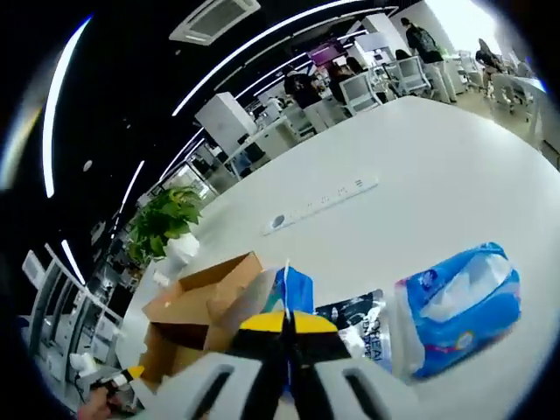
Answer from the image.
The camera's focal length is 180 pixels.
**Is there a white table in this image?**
Yes

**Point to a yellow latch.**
This image doesn't seem to have a yellow latch in it.

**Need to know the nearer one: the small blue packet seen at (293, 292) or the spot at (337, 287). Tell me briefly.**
The small blue packet seen at (293, 292) is closer.

